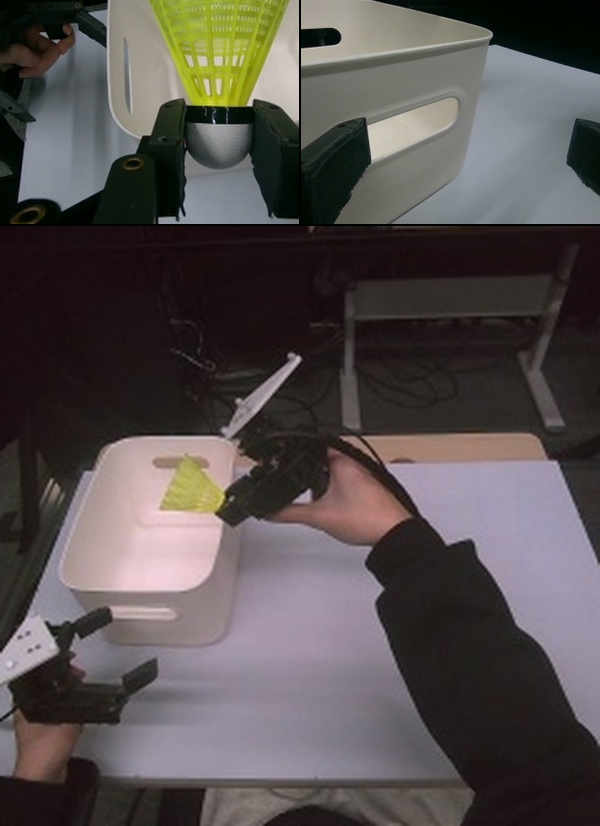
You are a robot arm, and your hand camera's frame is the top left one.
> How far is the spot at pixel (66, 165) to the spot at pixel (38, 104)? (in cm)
roughly 10.1 centimeters
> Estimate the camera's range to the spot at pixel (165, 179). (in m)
The depth is 0.074 meters.
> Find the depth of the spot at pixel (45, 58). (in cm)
Close to 31.6 centimeters.
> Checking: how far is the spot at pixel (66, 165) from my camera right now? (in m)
It's roughly 0.342 meters from the lens.
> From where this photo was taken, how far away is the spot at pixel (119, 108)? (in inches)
7.9 inches.
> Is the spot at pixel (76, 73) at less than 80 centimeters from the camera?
Yes.
